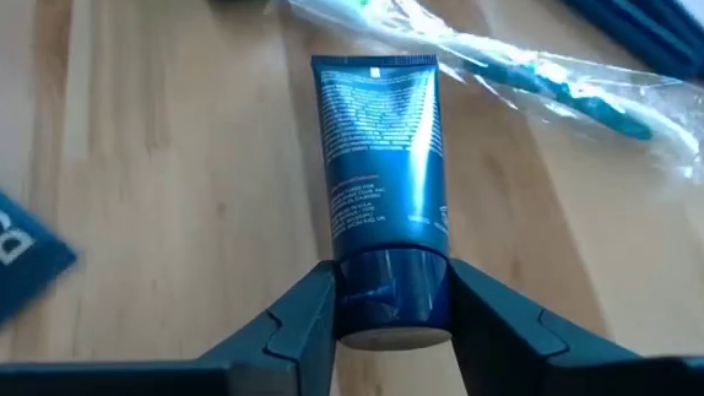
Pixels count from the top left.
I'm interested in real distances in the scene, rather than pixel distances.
The spot at pixel <680, 207> and the spot at pixel <117, 300> sit about 7.7 inches from each other.
In camera coordinates, the spot at pixel <117, 300> has a depth of 5.1 inches.
Checking the spot at pixel <476, 239> against the spot at pixel <339, 302>, the farther from the camera turns out to be the spot at pixel <476, 239>.
Along the camera's viewing axis, the spot at pixel <96, 236> is 5.4 inches out.
In the real scene, the spot at pixel <628, 42> and the spot at pixel <451, 117> are separated by 3.2 inches, point to point.
